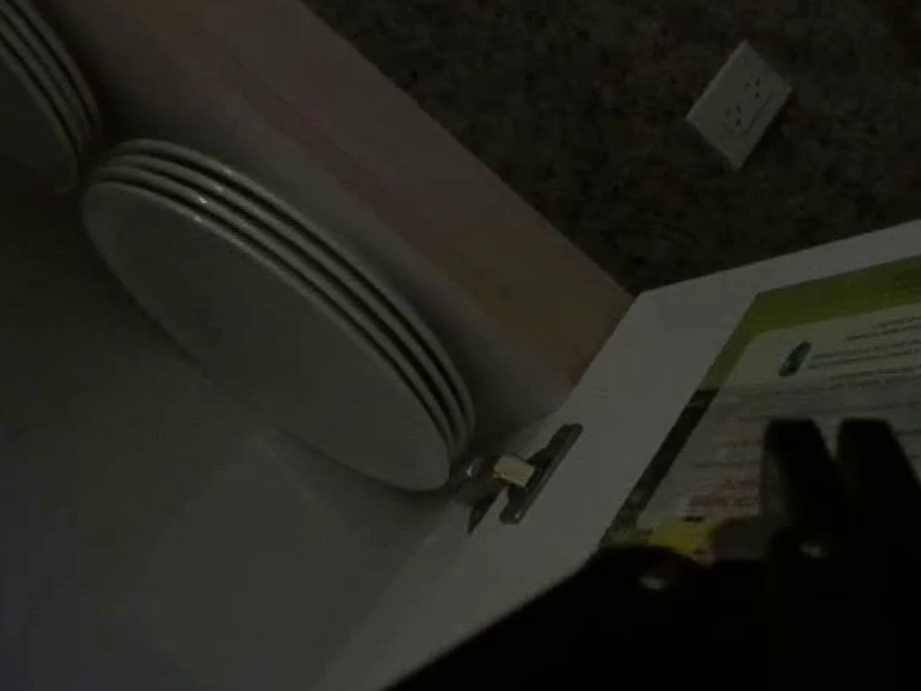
- Suppose the wall outlet gets nudged to the right in the picture; would it end up more centred?
(A) no (B) yes
- A
- If I push the wall outlet from its left side, will it move toward the centre or away from the centre of the photo?
(A) toward the centre (B) away from the centre
- B
